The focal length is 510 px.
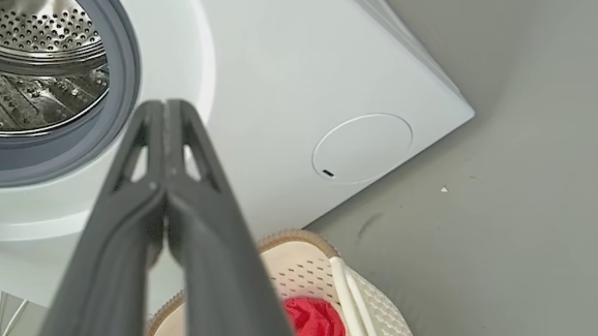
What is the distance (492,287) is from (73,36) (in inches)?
28.07

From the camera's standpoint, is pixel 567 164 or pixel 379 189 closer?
pixel 567 164

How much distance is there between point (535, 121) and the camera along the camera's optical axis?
0.624 m

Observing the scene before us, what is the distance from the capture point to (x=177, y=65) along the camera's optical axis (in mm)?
494

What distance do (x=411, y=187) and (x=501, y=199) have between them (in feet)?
0.336

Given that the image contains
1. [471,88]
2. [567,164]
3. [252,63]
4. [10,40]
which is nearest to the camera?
[252,63]

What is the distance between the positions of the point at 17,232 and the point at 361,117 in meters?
0.444

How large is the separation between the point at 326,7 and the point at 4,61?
0.646 m

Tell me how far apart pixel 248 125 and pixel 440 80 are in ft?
0.668

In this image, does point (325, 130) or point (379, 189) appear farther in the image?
point (379, 189)

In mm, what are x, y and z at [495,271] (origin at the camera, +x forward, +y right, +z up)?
(591, 185, -98)

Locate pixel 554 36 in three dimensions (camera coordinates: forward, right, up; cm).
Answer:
(64.9, 28.1, 15.1)

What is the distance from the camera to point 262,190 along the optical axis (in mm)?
639

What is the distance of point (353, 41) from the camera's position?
0.508m

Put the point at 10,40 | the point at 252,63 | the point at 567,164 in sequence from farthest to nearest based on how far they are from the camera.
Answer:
the point at 10,40
the point at 567,164
the point at 252,63

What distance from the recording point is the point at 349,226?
0.715m

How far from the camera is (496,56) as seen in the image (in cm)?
68.6

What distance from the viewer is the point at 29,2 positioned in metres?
0.763

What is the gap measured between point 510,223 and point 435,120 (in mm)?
125

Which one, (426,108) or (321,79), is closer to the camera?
(321,79)

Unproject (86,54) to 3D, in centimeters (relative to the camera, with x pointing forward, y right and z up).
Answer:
(86.8, -38.3, 20.4)

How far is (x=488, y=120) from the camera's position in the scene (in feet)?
2.157

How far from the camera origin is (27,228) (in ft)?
2.008
